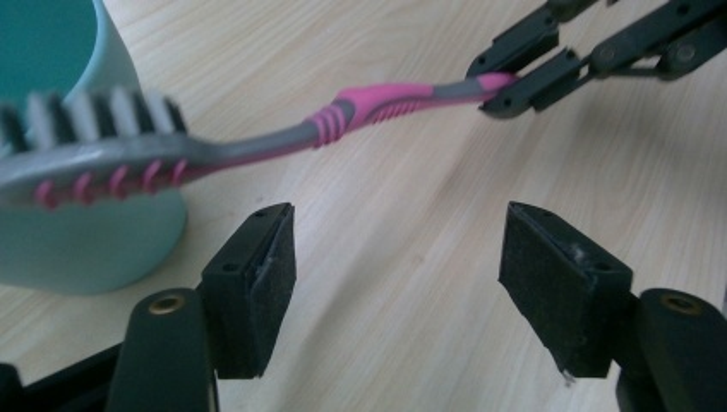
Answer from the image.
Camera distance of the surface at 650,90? 0.271 m
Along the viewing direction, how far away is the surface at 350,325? 0.168 m
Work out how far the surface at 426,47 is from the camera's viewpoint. 0.254 m
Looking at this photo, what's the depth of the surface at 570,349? 0.073 m
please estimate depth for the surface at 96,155 0.062 m
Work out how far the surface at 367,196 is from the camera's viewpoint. 0.197 m
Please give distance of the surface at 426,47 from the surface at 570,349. 0.226 m
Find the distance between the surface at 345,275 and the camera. 0.177 m
